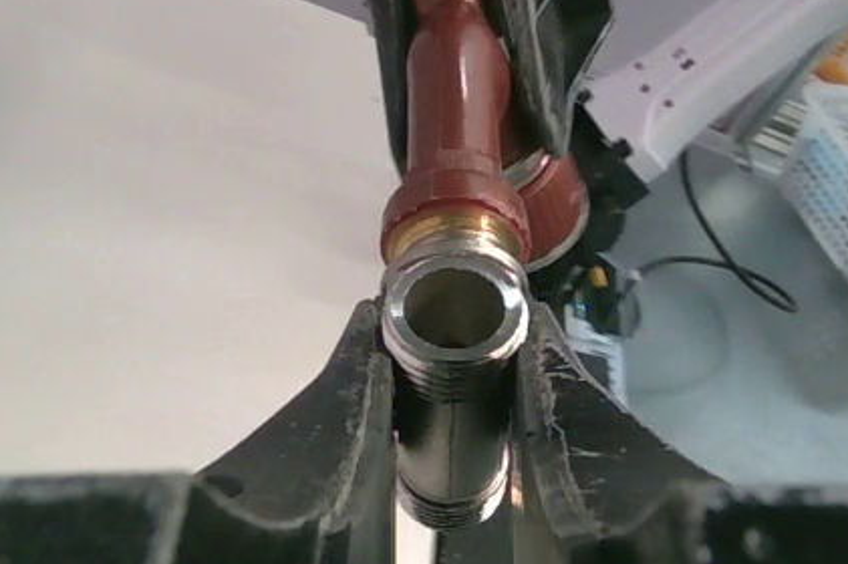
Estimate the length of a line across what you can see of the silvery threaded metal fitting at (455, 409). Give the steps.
Physical span: about 4.8 cm
Endpoints: (455, 234), (455, 528)
Span in pixels = 528 - 234 = 294 px
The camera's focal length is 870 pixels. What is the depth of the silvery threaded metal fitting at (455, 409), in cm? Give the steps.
Depth = focal length * physical span / span in pixels = 870 * 4.8 / 294 = 14.2 cm
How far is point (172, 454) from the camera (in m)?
0.465
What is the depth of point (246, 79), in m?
0.688
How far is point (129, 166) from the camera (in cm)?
58.4
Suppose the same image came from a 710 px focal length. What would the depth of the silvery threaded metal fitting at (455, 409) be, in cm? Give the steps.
Depth = focal length * physical span / span in pixels = 710 * 4.8 / 294 = 11.6 cm
